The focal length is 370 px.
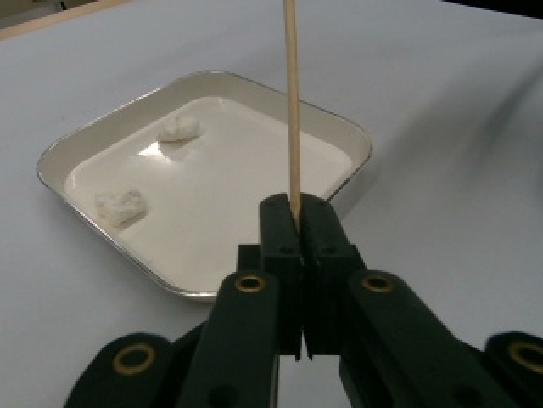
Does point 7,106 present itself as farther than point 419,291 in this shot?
Yes

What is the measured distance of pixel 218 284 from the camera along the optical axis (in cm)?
16.6

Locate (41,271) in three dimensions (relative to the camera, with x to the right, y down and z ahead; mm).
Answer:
(-110, 32, 170)

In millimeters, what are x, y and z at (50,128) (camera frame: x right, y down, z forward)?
(-156, -53, 251)

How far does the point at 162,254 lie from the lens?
0.581ft

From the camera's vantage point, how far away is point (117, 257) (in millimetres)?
177

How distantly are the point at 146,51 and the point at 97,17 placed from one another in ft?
0.383

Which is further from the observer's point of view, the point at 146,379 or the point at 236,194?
the point at 236,194

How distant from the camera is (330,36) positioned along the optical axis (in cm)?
37.0

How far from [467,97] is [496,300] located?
7.20 inches

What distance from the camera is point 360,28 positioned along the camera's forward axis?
38.7 cm

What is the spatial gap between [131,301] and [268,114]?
0.517 ft

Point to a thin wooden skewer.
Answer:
(291, 102)

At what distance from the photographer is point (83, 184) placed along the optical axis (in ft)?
0.686

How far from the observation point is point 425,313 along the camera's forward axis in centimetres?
6.3

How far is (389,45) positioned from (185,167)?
0.817 feet

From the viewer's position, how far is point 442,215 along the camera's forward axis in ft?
0.666

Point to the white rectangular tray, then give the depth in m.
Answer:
(235, 84), 0.269 m

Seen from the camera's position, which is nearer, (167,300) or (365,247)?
(167,300)
